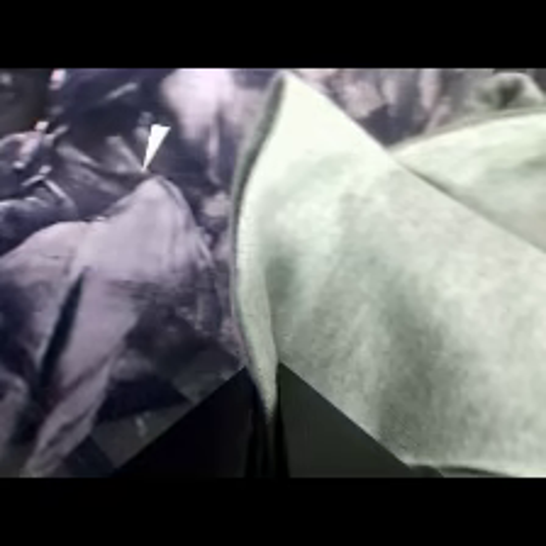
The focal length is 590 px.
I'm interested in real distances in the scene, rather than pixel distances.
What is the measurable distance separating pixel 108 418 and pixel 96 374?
2.0 cm

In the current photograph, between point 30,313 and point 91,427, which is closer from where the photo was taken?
point 30,313

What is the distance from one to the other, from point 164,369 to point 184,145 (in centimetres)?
7.8

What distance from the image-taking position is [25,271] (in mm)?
149

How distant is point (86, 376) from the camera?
7.00 inches

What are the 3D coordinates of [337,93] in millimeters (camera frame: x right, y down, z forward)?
(28, -65, 201)

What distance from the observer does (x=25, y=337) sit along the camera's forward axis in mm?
157

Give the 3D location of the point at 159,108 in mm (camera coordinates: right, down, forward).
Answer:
(-25, -46, 154)

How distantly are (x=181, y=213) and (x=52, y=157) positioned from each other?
0.045 meters

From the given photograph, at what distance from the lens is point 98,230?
15.8 centimetres

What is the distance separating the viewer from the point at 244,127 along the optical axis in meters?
0.178

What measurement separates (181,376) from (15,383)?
6.2 cm

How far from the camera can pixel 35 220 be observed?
14.4 cm

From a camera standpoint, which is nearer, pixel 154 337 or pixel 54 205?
pixel 54 205

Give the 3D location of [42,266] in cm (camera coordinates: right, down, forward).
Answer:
(-5.5, -0.4, 15.1)

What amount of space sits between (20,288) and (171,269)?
1.89 inches

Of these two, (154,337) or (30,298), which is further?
(154,337)

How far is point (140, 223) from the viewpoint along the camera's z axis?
167 mm

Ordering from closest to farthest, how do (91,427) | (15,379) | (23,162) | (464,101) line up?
(23,162), (15,379), (91,427), (464,101)

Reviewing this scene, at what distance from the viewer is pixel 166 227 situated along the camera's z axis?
0.572ft

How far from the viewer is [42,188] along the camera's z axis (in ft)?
0.466

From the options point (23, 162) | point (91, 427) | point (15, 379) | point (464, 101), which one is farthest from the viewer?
point (464, 101)

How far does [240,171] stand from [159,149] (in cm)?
3.2
